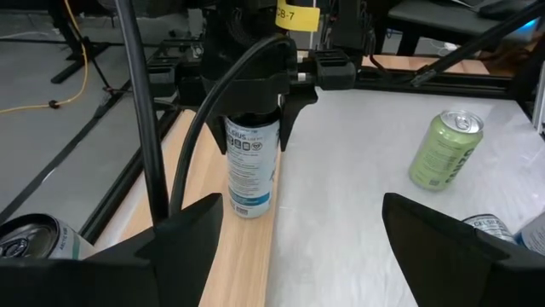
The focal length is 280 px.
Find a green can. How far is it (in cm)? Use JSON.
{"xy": [453, 137], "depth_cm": 36.4}
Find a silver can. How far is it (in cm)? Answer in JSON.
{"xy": [487, 223], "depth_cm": 33.9}
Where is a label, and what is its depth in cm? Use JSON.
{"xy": [298, 18], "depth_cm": 18.3}
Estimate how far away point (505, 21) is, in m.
0.507
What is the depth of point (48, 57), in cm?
266.7
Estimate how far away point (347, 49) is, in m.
0.579
